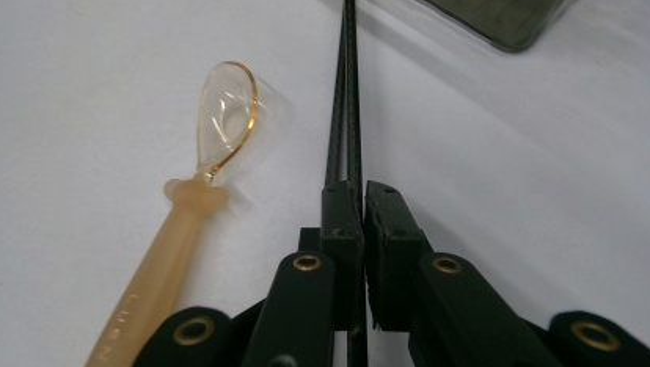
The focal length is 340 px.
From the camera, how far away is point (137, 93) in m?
0.158

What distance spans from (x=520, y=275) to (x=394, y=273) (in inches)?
2.60

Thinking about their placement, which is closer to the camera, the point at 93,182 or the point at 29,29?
the point at 93,182

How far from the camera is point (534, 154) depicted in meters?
0.128

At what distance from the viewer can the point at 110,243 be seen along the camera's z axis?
0.429 ft

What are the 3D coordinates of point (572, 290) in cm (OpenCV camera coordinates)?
(8.0, 3.5, 11.0)

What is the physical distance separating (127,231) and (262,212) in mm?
54

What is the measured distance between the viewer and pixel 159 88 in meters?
0.158

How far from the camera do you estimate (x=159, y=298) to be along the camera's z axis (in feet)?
0.365

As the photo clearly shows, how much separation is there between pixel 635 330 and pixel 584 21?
0.130 metres

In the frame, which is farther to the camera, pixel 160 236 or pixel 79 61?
pixel 79 61

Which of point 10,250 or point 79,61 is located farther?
point 79,61

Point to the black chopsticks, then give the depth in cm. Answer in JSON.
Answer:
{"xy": [347, 113], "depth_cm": 13.3}

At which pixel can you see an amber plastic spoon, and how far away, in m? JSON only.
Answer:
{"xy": [219, 127], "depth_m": 0.147}

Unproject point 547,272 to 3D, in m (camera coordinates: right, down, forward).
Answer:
(0.074, 0.030, 0.113)

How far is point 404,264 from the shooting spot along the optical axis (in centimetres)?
7.2

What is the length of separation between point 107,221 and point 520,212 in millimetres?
156

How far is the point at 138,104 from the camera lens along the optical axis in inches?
6.11

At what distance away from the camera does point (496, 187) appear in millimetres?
124
